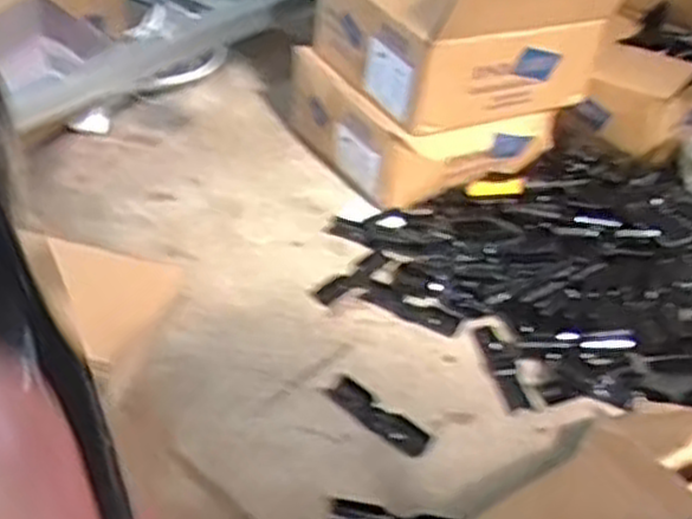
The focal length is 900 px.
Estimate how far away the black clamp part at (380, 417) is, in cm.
94.6
